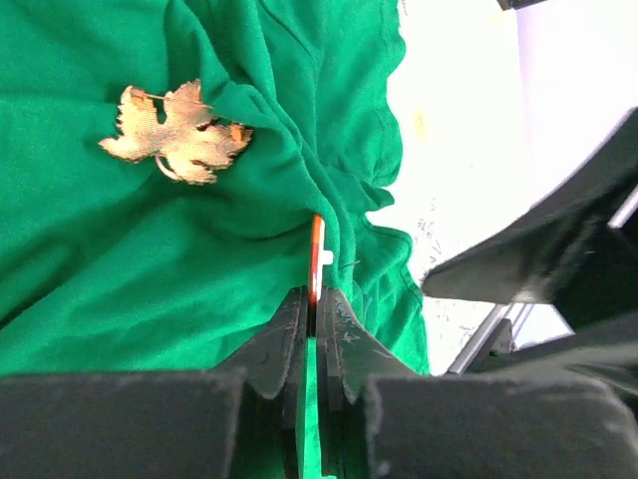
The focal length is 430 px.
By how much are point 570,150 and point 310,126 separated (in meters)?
0.58

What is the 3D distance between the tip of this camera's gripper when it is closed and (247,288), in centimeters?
4.3

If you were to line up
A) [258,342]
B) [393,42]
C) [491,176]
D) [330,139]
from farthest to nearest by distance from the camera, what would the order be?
1. [491,176]
2. [393,42]
3. [330,139]
4. [258,342]

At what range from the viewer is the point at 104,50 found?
153mm

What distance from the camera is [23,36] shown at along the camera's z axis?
0.14 metres

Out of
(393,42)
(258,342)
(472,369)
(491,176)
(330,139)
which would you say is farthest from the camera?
(491,176)

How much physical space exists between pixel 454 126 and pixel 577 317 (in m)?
0.28

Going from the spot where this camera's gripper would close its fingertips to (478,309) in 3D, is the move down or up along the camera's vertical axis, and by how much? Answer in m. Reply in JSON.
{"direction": "down", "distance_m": 0.059}

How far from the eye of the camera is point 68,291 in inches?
5.50

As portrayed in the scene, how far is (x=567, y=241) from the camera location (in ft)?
0.62

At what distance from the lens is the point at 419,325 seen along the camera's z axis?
0.34 meters

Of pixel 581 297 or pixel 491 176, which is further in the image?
pixel 491 176

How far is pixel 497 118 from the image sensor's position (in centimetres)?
54.8

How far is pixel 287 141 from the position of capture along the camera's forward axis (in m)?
0.18

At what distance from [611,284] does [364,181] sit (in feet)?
0.47

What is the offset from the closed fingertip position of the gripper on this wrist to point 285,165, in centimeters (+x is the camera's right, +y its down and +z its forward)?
(-1.3, -5.1, 2.9)

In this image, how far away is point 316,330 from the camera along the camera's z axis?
10.3 centimetres

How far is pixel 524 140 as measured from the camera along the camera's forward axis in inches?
25.55

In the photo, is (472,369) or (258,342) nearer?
(258,342)

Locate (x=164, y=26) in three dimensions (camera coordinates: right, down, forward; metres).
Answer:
(-0.060, -0.083, 0.168)

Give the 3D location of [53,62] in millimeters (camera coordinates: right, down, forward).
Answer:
(-89, -59, 144)

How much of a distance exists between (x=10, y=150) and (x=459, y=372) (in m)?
0.42

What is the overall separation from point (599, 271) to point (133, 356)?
203mm

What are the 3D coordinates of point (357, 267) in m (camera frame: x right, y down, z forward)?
(0.024, 0.018, 0.272)

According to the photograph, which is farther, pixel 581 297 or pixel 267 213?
pixel 581 297

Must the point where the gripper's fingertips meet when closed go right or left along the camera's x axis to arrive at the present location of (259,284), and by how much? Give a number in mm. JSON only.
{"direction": "left", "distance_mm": 25}

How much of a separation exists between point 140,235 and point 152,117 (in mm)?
45
